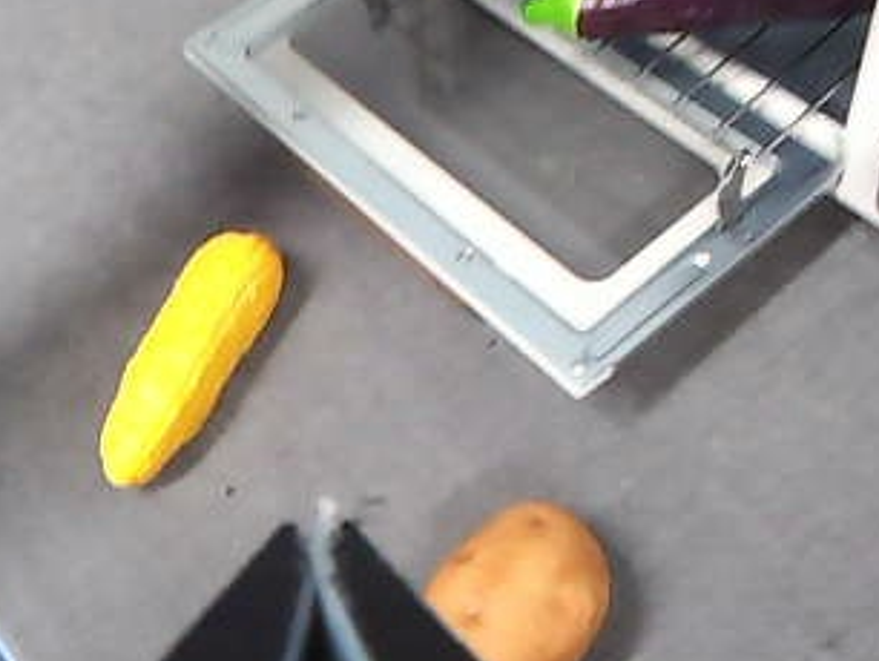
[request] I want to know how far the brown potato at x=524, y=593 is from the camera.
[reply] approx. 48.4 cm
[request] I want to know how far the yellow vegetable at x=225, y=294 is from the camera.
[reply] approx. 59.6 cm
[request] Do you know how wide the yellow vegetable at x=225, y=294 is?
[reply] approx. 4.3 cm
[request] What is the length of the yellow vegetable at x=225, y=294 at its widest or tallest, whichever is longer?
[reply] approx. 13.2 cm
